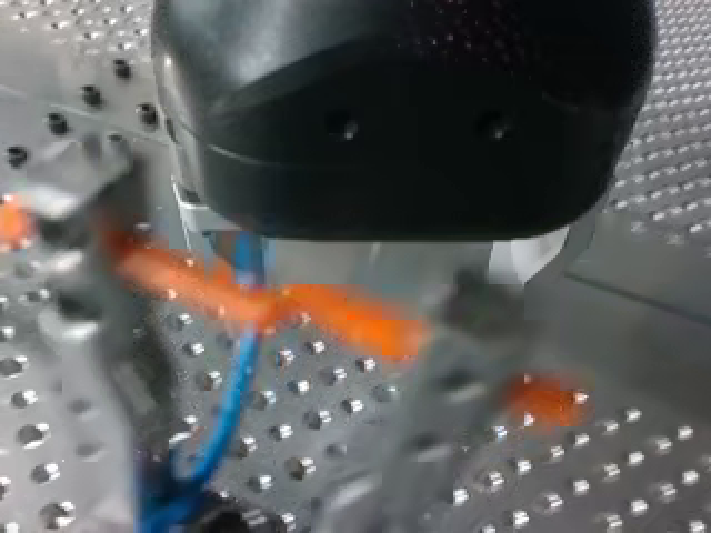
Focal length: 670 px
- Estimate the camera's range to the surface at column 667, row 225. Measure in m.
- I'd estimate 0.357 m.
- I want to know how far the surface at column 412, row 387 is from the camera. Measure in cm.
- Depth: 24.9 cm.
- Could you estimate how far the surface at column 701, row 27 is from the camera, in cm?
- I'd estimate 57.0 cm.
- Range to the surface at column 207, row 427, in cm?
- 21.7 cm, roughly.
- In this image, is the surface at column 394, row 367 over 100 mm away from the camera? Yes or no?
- Yes
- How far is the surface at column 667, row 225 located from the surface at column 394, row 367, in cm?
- approx 18.8 cm
